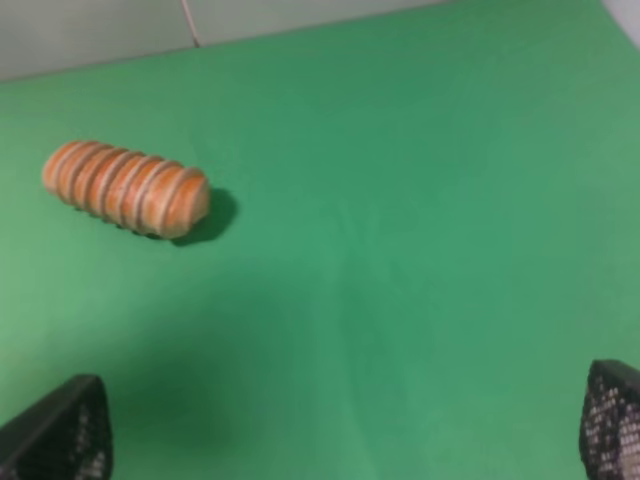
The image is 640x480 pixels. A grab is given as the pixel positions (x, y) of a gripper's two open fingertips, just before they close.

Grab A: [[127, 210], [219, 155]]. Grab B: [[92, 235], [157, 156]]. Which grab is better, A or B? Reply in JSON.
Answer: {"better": "B", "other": "finger_hits_object"}

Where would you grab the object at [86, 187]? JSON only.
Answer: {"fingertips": [[114, 235], [211, 177]]}

